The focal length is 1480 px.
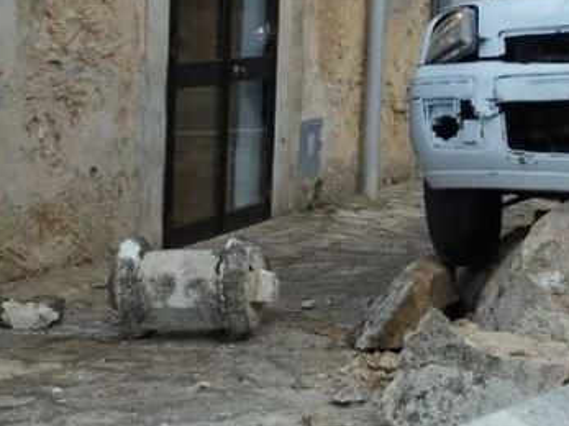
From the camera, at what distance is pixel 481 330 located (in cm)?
577

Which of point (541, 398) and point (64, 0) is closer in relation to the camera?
point (541, 398)

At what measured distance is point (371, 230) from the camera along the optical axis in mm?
9627

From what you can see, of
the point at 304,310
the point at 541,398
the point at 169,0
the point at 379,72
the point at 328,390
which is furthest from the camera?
the point at 379,72

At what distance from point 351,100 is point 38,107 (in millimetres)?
3827

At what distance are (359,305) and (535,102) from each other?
1780mm

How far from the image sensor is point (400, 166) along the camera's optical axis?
39.1 feet

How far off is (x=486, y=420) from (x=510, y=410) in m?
0.12

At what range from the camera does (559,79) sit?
5752 mm

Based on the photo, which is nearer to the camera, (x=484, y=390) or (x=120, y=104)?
(x=484, y=390)

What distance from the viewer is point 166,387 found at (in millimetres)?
5699

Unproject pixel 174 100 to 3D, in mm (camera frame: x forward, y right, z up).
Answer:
(8573, -628, 646)

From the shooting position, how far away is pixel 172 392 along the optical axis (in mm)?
5630

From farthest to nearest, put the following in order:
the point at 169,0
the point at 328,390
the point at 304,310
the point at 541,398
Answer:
the point at 169,0
the point at 304,310
the point at 328,390
the point at 541,398

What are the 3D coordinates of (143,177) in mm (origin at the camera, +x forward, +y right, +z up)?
(8363, -782, 198)

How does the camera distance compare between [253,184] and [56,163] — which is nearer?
[56,163]

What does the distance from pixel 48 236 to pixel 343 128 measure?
3.58 meters

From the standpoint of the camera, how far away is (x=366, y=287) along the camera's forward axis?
25.3 ft

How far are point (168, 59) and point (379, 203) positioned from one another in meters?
2.82

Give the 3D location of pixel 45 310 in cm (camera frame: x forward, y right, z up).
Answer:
(677, -106, -43)

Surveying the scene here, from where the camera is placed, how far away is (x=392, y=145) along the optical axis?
11.8m

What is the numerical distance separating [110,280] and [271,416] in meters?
1.33

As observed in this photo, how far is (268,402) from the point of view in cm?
554
